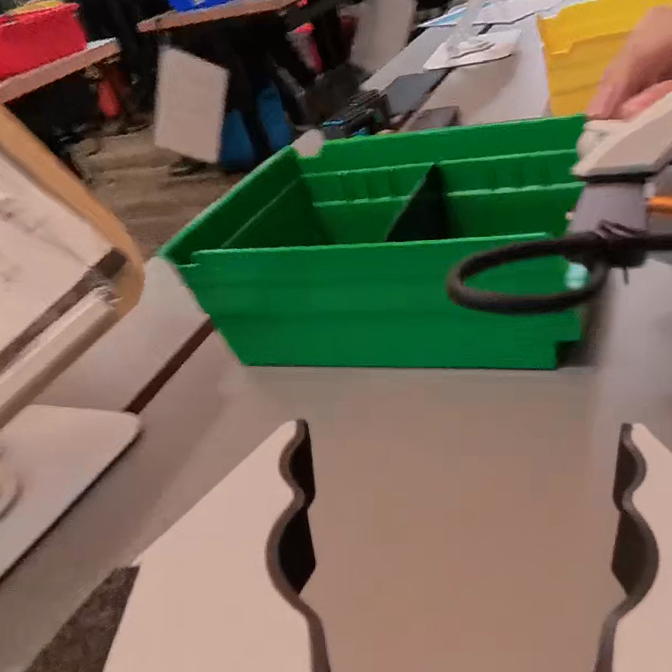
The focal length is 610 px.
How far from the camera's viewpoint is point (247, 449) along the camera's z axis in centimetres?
44.3

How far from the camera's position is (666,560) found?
79mm

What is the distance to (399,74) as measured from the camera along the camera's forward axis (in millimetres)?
1340

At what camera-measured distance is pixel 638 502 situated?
3.63 inches

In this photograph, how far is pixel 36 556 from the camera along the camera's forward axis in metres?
0.410

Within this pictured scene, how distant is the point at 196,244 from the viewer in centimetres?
52.3

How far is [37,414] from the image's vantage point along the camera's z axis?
1.836 feet
